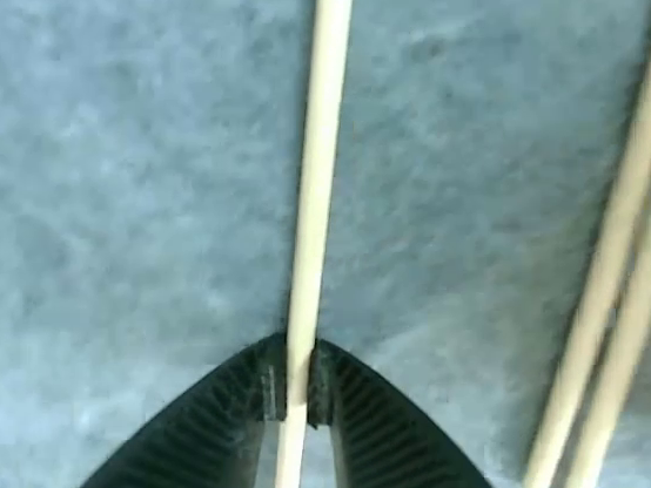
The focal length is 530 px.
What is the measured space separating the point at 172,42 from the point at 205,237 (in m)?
0.037

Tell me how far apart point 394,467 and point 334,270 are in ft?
0.132

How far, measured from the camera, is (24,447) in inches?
5.09

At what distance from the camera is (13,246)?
0.356 ft

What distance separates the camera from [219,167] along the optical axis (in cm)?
10.2

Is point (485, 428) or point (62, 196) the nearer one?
point (62, 196)

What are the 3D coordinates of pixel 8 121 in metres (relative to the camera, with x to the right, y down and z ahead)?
(-0.058, -0.023, 0.099)

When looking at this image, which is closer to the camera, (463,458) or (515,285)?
(463,458)

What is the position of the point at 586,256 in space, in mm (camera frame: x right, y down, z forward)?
(53, 3, 108)

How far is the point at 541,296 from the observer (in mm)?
112

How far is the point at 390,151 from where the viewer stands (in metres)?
0.100

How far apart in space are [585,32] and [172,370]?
0.350 ft

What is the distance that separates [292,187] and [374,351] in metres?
0.042

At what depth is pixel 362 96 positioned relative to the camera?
0.097 metres

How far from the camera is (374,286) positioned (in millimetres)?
111

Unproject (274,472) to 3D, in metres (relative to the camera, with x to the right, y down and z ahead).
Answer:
(-0.013, 0.057, 0.132)

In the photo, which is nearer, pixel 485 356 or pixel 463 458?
pixel 463 458

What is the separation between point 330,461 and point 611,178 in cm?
8.9

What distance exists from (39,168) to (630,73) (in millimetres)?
110

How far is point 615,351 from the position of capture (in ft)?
0.375

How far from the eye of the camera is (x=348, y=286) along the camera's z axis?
11.1 cm
